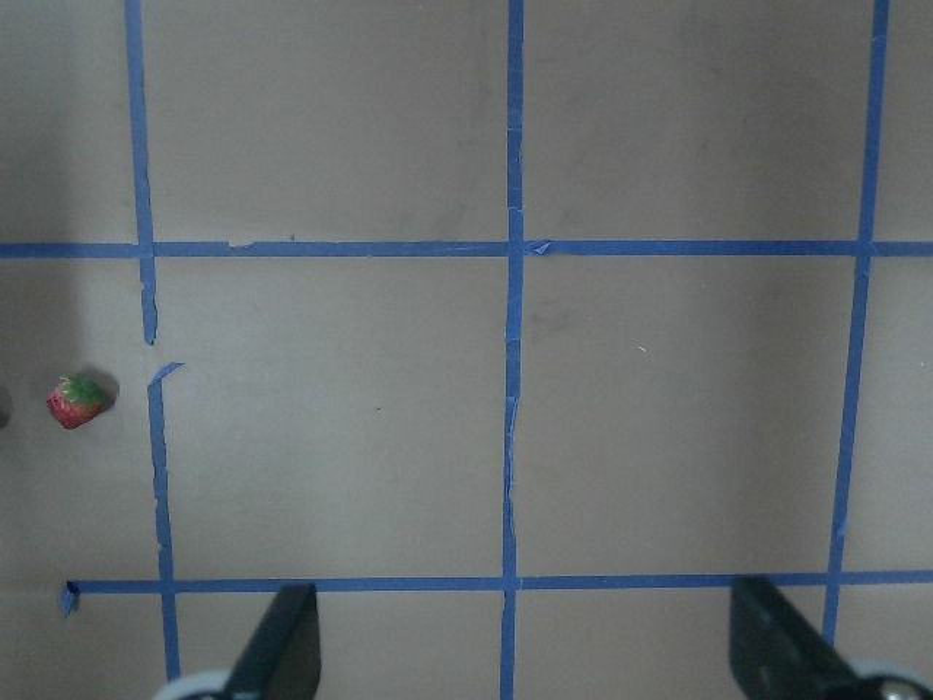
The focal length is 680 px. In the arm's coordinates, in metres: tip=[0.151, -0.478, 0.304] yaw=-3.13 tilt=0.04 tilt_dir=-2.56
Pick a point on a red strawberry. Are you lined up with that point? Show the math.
Red strawberry: pixel (76, 400)
Where the gripper would land: (477, 397)
Gap right in the picture ≈ -0.259 m
Gap up in the picture ≈ 0.010 m
Picture right, in the arm's axes = (cos(yaw), sin(yaw)) = (cos(-3.13), sin(-3.13)) = (-1.000, -0.012)
Picture up, in the arm's axes = (-sin(yaw), cos(yaw)) = (0.012, -1.000)
Move = gap right * picture right + gap up * picture up = -0.259 * (-1.000, -0.012) + 0.010 * (0.012, -1.000) = (0.259, -0.007) m
New position = tip + move = (0.151, -0.478) + (0.259, -0.007) = (0.410, -0.485) m
Length of the move = sqrt(0.259^2 + (-0.007)^2) = 0.259 m
Lined up (within 0.02 m)? 0.259 >= 0.02, so no
